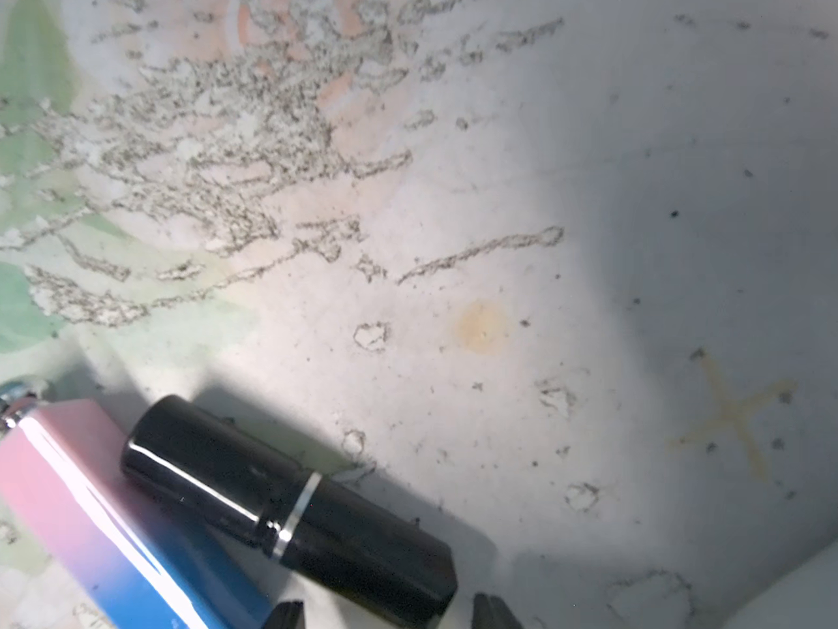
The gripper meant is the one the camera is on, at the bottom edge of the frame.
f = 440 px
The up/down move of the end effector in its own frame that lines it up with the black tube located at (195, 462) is 3 centimetres up.
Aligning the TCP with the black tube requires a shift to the left.
